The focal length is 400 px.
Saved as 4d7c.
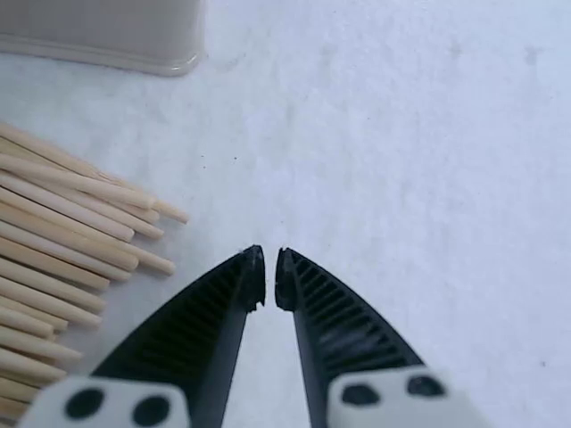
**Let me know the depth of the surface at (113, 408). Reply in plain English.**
In camera coordinates, the surface at (113, 408) has a depth of 70 mm.

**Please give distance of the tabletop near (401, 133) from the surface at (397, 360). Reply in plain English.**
The estimated distance from the surface at (397, 360) to the tabletop near (401, 133) is 177 mm.

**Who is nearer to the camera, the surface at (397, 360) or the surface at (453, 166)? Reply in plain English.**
Between the surface at (397, 360) and the surface at (453, 166), the one that comes first in depth is the surface at (397, 360).

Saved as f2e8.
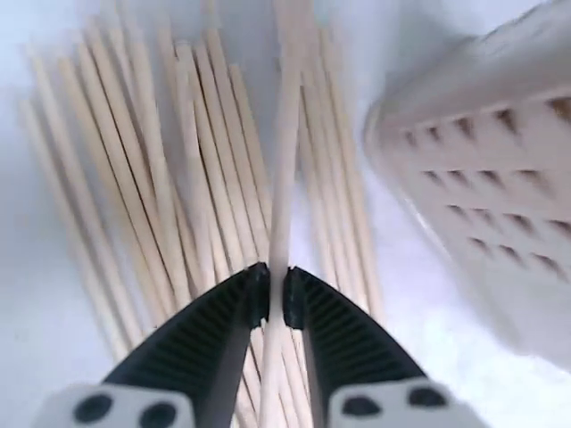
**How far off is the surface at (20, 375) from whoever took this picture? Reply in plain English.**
The surface at (20, 375) appears at a camera distance of 168 mm.

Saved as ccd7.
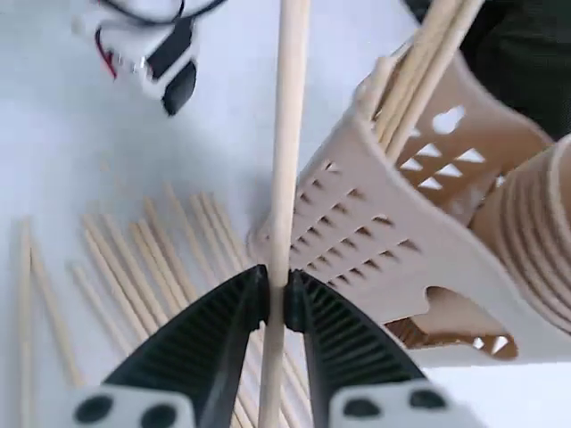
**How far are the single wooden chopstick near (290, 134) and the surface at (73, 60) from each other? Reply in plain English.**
The real-world distance between the single wooden chopstick near (290, 134) and the surface at (73, 60) is approximately 266 mm.

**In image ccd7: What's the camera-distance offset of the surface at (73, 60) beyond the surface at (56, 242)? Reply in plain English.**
The surface at (73, 60) sits deeper in the scene than the surface at (56, 242), by 51 mm.

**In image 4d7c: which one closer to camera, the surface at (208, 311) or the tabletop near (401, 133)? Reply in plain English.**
Of the surface at (208, 311) and the tabletop near (401, 133), the lower depth value goes to the surface at (208, 311).

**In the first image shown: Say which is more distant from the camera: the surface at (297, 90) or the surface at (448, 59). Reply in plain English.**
Given the surface at (297, 90) and the surface at (448, 59), the farther one from the lens is the surface at (448, 59).

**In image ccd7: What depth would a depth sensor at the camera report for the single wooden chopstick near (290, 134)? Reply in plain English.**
From the lens, the single wooden chopstick near (290, 134) is about 116 mm away.

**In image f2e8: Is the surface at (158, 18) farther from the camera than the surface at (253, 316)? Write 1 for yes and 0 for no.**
1

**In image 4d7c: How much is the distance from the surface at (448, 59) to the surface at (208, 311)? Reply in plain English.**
The distance separating the surface at (448, 59) and the surface at (208, 311) is roughly 252 mm.

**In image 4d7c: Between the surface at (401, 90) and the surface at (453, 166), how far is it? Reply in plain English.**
The segment joining the surface at (453, 166) and the surface at (401, 90) has a length of 57 mm.

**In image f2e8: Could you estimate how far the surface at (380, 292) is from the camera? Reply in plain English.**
The camera sees the surface at (380, 292) at a depth of 193 mm.

